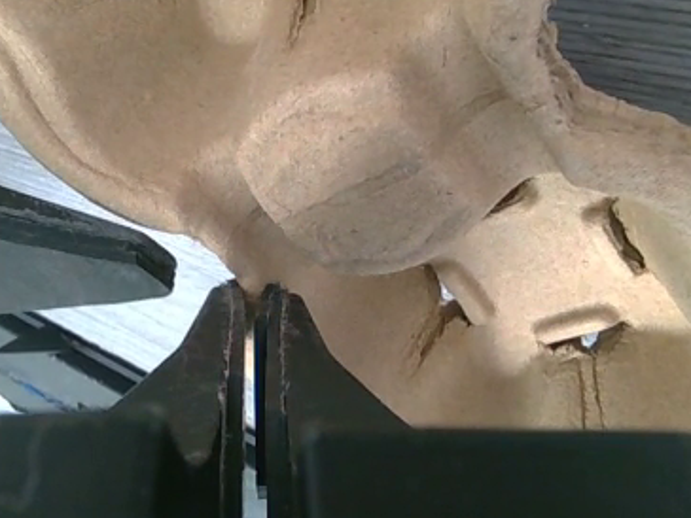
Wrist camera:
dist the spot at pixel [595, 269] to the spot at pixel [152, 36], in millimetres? Around 106 millimetres
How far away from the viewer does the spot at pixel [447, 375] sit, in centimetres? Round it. Around 18 centimetres
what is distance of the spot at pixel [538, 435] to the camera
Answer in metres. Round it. Around 0.04 metres
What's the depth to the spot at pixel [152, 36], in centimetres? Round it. Around 14 centimetres
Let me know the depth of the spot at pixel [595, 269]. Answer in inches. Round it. Around 7 inches
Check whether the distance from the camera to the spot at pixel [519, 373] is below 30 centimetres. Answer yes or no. Yes
